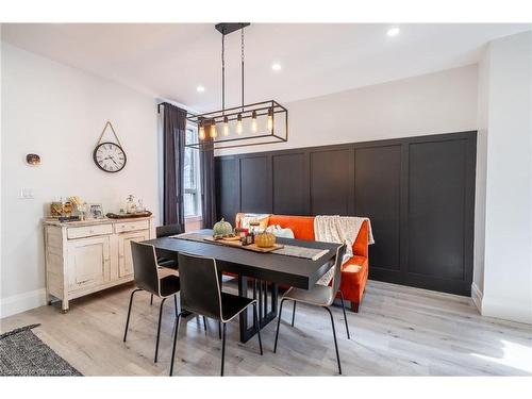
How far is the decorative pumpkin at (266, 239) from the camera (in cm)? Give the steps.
Edges: (254, 240), (275, 240)
Real span ~ 18.1 cm
Span in pixels = 275 - 254 = 21 px
Focal length ~ 250 px
Depth = focal length * real span / span in pixels = 250 * 18.1 / 21 = 215.5 cm
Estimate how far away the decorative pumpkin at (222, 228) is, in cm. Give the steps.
Edges: (212, 228), (233, 228)
Real span ~ 21.6 cm
Span in pixels = 233 - 212 = 21 px
Depth = focal length * real span / span in pixels = 250 * 21.6 / 21 = 257.1 cm
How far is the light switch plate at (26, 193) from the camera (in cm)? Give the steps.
Edges: (19, 193), (33, 193)
Real span ~ 15.9 cm
Span in pixels = 33 - 19 = 14 px
Depth = focal length * real span / span in pixels = 250 * 15.9 / 14 = 283.9 cm
